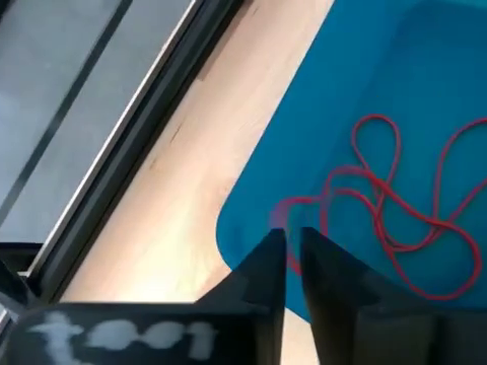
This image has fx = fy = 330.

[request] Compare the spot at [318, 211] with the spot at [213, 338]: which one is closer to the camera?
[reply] spot at [213, 338]
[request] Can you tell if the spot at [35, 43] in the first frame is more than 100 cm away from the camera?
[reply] yes
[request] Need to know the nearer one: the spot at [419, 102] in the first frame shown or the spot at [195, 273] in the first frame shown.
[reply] spot at [419, 102] in the first frame shown
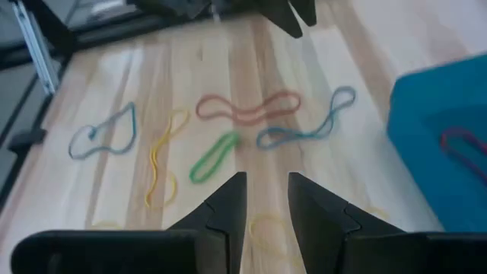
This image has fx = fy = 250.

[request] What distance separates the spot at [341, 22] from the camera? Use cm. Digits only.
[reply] 38.3
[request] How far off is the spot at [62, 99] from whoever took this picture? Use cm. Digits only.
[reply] 42.5
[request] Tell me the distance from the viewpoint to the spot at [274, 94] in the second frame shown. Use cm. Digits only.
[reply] 33.6
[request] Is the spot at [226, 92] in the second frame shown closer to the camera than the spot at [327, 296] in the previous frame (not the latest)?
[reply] no
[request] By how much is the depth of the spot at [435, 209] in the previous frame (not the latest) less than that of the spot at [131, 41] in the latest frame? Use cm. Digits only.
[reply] 32.3
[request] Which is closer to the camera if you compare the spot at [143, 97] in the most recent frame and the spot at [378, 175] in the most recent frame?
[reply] spot at [378, 175] in the most recent frame
